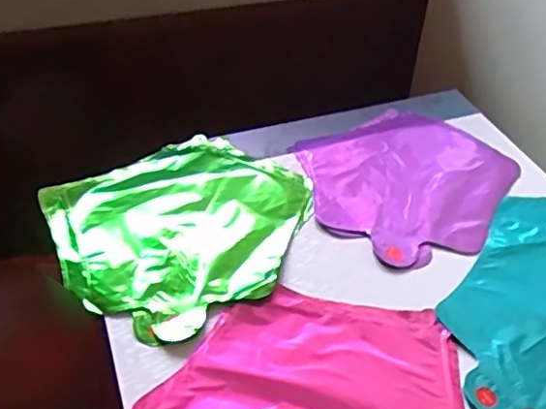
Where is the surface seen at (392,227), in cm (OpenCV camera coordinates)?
(11.8, 2.2, 59.7)

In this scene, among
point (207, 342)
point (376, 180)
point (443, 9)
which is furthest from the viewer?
point (443, 9)

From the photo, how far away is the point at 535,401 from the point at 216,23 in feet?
2.484

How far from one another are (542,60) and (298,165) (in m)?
0.964

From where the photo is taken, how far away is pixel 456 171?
2.202 ft

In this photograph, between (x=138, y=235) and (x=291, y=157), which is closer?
(x=138, y=235)

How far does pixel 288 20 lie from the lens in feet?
3.404

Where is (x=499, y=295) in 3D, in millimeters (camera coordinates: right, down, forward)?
(202, 81, 544)

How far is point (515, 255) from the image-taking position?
1.904 feet

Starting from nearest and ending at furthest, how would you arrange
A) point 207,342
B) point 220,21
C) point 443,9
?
point 207,342, point 220,21, point 443,9

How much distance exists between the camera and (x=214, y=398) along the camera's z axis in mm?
455

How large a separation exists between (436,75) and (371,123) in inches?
17.84

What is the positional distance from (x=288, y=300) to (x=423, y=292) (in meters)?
0.121

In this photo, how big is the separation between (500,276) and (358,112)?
30.8cm

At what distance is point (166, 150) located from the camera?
0.705 meters

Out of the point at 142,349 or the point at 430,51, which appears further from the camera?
the point at 430,51

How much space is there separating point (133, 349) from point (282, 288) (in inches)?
5.32

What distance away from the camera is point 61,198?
611mm

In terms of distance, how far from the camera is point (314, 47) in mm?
1063

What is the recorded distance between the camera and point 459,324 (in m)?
0.511

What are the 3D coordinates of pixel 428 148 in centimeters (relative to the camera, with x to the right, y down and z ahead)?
(18.2, -6.5, 71.2)

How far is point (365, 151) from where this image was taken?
0.700 metres

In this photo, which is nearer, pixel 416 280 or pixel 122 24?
pixel 416 280
